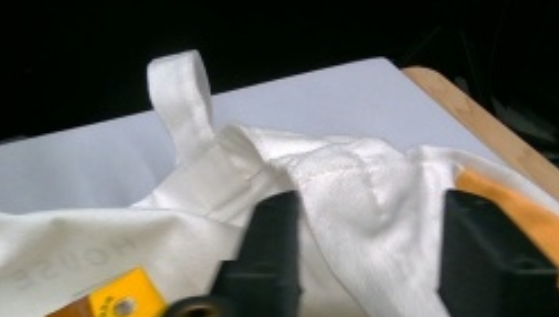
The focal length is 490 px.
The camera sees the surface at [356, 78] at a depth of 43.0 centimetres.
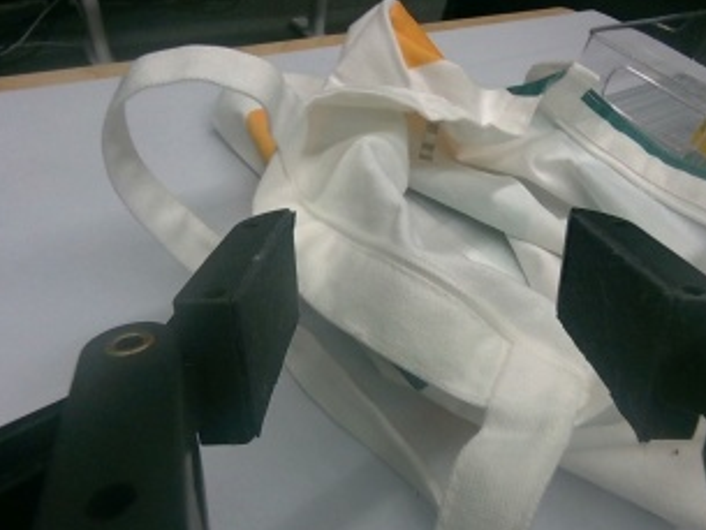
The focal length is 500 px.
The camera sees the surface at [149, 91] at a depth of 38.2 centimetres.
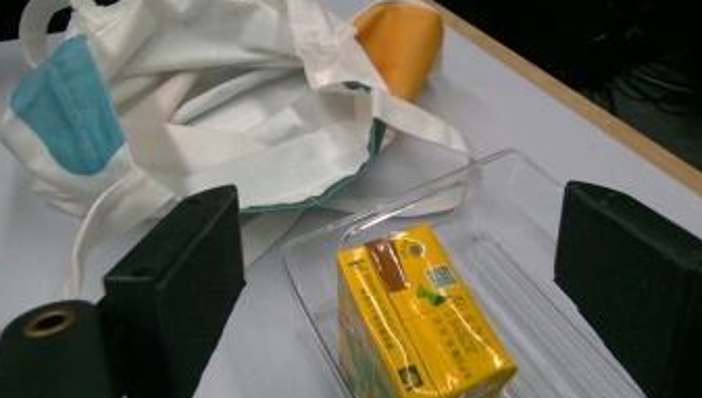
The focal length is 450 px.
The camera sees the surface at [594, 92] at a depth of 162.8 centimetres.
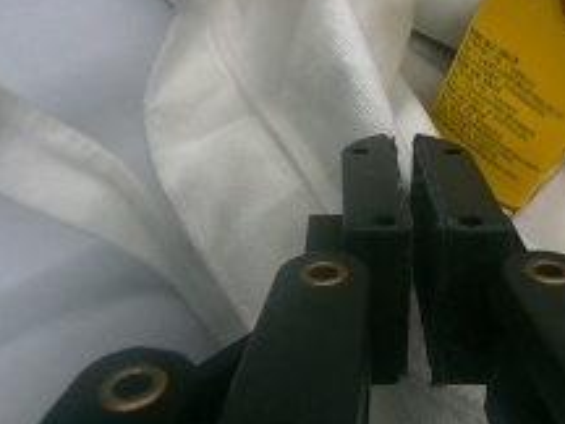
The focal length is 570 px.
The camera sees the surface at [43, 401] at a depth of 15.6 centimetres.
